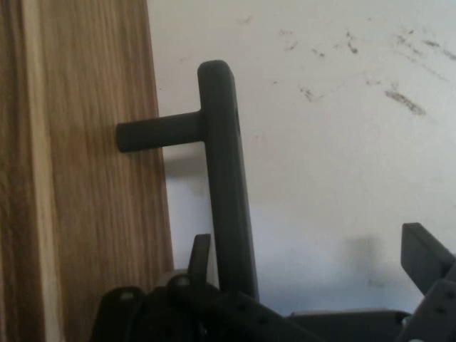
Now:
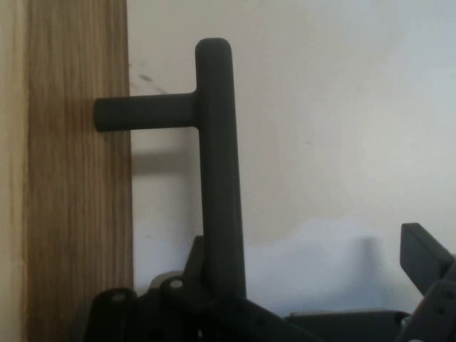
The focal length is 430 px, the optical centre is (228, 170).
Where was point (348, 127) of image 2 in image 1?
out of view
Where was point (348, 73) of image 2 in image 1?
out of view
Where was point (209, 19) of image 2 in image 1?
out of view
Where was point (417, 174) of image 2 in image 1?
out of view
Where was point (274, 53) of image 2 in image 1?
out of view
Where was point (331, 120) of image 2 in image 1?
out of view
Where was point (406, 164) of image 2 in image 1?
out of view
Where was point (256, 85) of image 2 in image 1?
out of view
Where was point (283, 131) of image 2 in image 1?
out of view
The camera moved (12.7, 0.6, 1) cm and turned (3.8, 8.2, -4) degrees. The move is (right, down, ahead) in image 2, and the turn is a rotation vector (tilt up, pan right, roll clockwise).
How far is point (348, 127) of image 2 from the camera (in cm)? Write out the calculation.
Same point in image 1: out of view, so can't triangulate
Depth: about 23.2 cm
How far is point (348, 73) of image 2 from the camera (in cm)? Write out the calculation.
Same point in image 1: out of view, so can't triangulate
Depth: about 23.7 cm
